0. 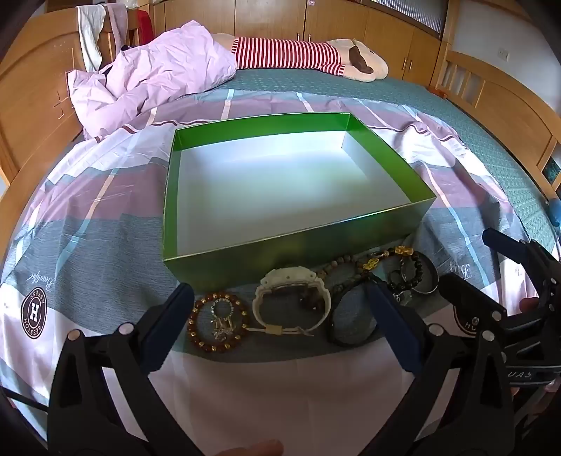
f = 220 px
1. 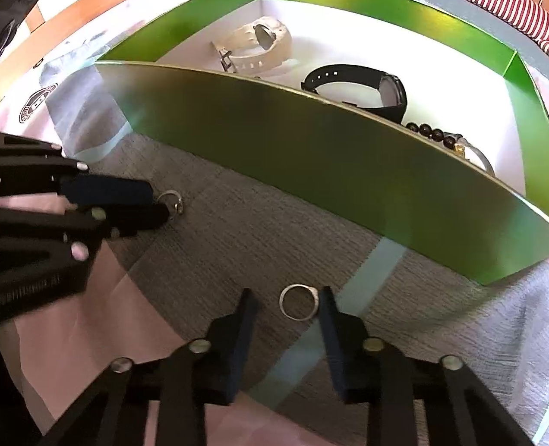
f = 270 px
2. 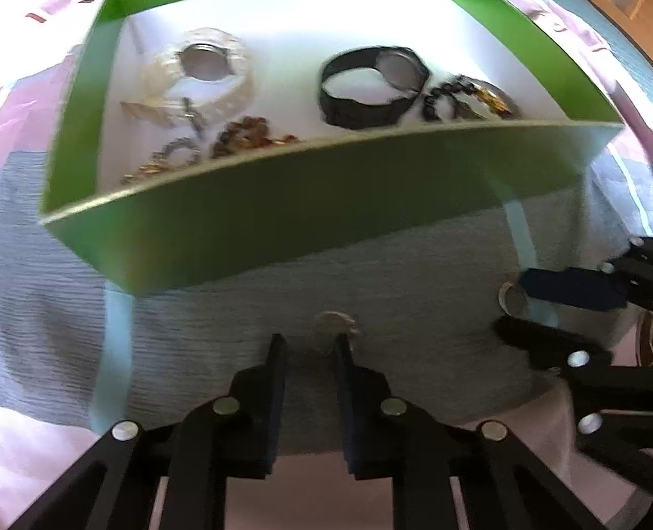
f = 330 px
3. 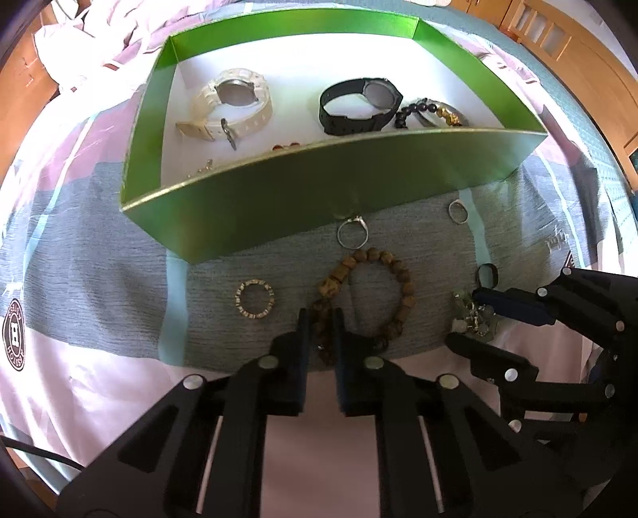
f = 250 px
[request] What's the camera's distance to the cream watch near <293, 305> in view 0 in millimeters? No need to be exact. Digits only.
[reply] 191
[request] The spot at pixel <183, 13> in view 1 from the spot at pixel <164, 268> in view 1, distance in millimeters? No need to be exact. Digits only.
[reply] 195
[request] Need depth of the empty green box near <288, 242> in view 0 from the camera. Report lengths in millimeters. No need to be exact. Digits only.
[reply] 162
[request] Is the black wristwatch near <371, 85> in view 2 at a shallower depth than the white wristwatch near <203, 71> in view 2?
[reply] No
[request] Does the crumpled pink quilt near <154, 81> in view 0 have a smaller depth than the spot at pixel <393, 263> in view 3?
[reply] No
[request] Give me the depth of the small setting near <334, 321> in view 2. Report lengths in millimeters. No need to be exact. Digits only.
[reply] 134
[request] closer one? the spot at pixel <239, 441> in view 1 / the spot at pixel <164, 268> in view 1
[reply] spot at pixel <239, 441> in view 1
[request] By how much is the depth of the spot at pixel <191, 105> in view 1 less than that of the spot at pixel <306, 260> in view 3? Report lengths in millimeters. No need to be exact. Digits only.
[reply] 22
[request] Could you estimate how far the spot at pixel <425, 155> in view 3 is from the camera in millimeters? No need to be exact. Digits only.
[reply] 104
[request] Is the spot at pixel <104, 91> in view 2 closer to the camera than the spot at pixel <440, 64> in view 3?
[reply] Yes
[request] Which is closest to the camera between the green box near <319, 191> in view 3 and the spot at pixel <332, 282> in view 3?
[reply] green box near <319, 191> in view 3
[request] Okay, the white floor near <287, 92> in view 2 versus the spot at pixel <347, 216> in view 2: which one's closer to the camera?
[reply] spot at pixel <347, 216> in view 2
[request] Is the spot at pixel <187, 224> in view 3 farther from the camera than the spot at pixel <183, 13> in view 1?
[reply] No
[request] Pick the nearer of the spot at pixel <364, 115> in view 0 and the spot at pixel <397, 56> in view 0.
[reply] spot at pixel <364, 115> in view 0
